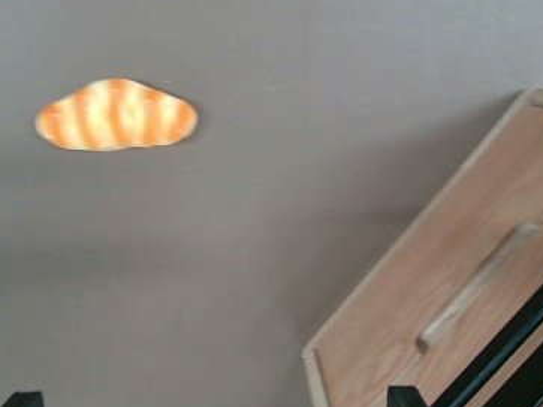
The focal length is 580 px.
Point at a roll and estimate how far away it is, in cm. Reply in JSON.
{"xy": [117, 115], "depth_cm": 52.6}
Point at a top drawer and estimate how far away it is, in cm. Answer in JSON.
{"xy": [464, 311], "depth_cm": 40.8}
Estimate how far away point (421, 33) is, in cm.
52.0
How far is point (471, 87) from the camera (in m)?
0.531
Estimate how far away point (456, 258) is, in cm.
45.9
